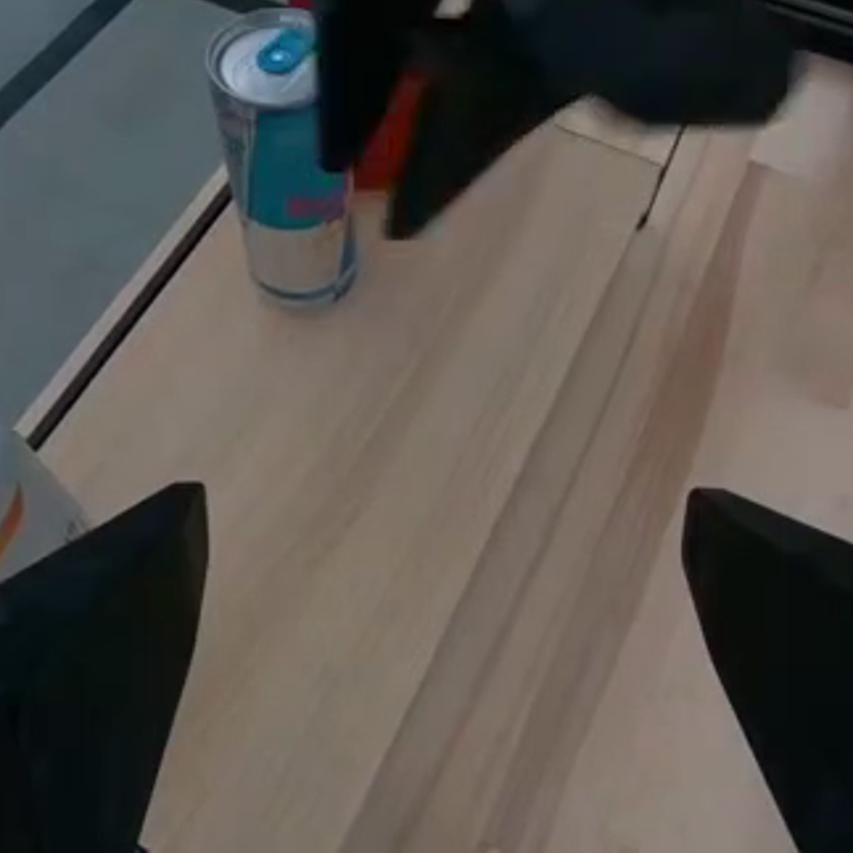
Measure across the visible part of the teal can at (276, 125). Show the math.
Physical size ≈ 13.2 cm
Edges: (251, 14), (318, 302)
Size in pixels = √((318 - 251)² + (302 - 14)²) = 296 px
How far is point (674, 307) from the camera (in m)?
0.48
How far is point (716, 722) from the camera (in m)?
0.37
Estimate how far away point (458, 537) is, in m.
0.36
